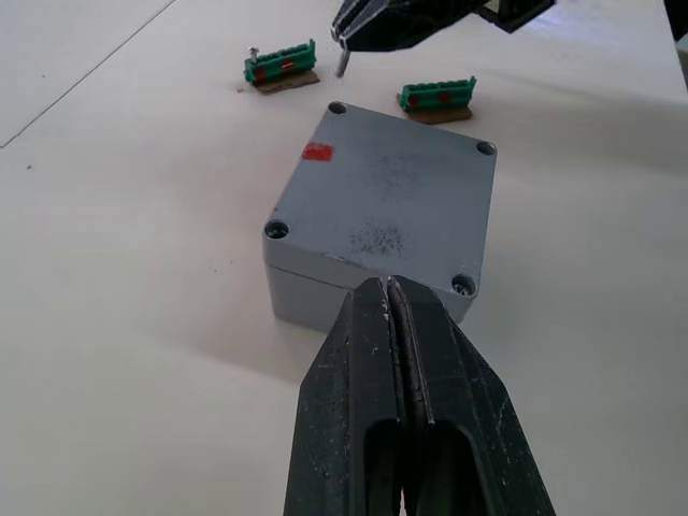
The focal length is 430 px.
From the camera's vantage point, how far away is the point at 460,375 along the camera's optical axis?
0.062 metres

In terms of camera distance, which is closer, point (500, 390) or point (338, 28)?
point (500, 390)

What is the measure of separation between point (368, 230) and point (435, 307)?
51 mm

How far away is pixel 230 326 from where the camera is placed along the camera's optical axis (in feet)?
0.501

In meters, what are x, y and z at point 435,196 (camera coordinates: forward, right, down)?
(0.137, 0.030, -0.019)

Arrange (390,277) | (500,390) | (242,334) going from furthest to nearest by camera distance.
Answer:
1. (242,334)
2. (390,277)
3. (500,390)

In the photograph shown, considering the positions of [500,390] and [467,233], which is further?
[467,233]

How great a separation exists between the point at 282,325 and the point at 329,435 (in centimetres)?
10.1

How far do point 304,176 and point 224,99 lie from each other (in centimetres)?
12.6

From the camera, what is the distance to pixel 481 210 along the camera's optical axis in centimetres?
13.6

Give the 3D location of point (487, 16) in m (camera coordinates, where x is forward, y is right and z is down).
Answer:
(0.167, 0.058, -0.095)

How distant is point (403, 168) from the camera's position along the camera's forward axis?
143 millimetres

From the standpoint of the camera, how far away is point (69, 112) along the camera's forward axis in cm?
21.4

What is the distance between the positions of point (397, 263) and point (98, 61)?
0.750 feet

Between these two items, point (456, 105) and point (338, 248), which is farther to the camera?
point (456, 105)

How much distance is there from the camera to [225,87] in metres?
0.239

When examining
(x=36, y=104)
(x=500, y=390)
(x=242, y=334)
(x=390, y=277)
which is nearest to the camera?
(x=500, y=390)

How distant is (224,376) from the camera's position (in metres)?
0.142

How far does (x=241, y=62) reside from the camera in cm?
25.3

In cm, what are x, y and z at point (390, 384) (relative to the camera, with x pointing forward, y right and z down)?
(6.1, 0.7, 1.9)

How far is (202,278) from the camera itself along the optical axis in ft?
0.531

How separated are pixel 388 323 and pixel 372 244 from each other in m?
0.048

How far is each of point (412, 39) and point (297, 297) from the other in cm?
10.4
